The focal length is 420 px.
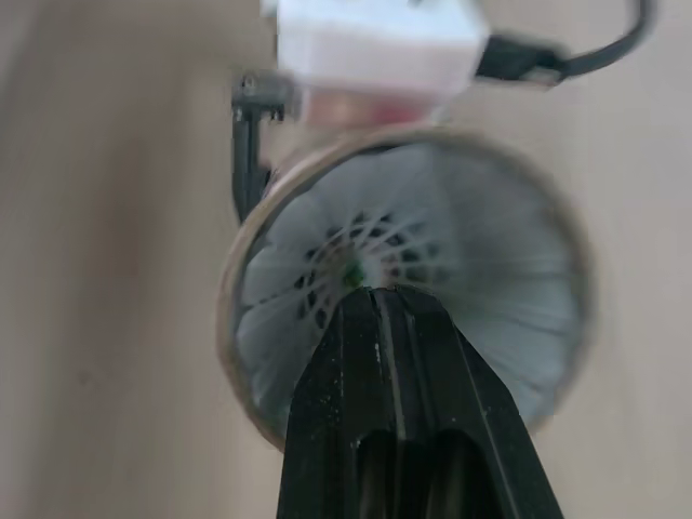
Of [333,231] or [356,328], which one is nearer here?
[356,328]

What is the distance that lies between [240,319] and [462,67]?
7.0 centimetres

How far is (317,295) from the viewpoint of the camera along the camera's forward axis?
0.380ft

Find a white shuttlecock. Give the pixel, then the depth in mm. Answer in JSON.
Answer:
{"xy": [433, 281], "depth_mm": 116}

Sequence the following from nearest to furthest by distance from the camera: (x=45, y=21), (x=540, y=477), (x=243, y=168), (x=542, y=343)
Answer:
(x=540, y=477) → (x=542, y=343) → (x=243, y=168) → (x=45, y=21)

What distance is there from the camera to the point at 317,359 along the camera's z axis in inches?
2.68

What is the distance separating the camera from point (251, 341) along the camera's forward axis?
0.081 meters

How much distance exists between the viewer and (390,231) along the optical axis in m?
0.114

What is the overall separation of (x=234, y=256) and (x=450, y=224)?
0.055 metres

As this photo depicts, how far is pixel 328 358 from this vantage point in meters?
0.068

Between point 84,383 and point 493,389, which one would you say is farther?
point 84,383

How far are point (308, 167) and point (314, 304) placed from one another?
4.1 cm

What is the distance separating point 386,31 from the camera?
0.088 meters

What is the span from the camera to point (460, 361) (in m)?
0.065

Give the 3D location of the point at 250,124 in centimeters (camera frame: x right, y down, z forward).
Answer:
(-3.9, -5.4, 16.7)

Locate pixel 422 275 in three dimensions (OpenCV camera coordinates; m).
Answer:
(0.020, 0.003, 0.118)

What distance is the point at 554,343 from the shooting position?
8.6cm

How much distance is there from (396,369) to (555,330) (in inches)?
1.61
